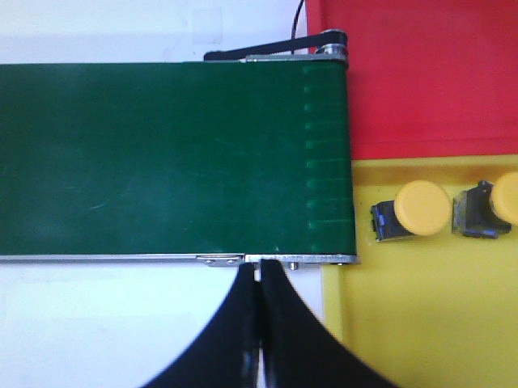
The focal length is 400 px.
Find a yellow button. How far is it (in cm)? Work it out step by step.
Pixel: (422, 204)
Opposite edges: (402, 187), (442, 227)
Size in pixels = √((442 − 402)² + (227 − 187)²) = 57 px
Real size ≈ 3.6 cm
Depth = focal length × real size ÷ size in pixels = 400 × 3.6 ÷ 57 = 25.3 cm
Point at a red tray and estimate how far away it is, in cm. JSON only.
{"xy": [432, 77], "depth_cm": 38.1}
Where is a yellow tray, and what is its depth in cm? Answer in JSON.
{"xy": [425, 310], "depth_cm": 32.4}
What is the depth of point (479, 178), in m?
0.34
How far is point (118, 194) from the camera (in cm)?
28.5
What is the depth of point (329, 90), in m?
0.30
